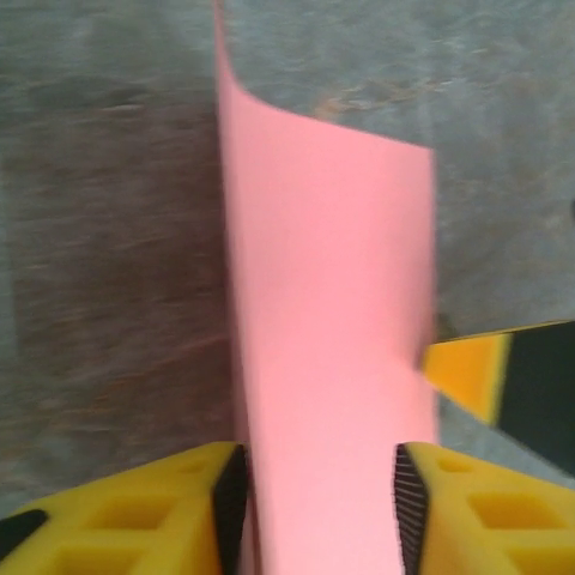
**Am I supposed to move up or down in my camera frame to point at the pink sheet at pixel (328, 203)?**
Up

**What's the depth to the pink sheet at pixel (328, 203)? A rough figure will do. Say it as you would aloud.**
Seventeen centimetres

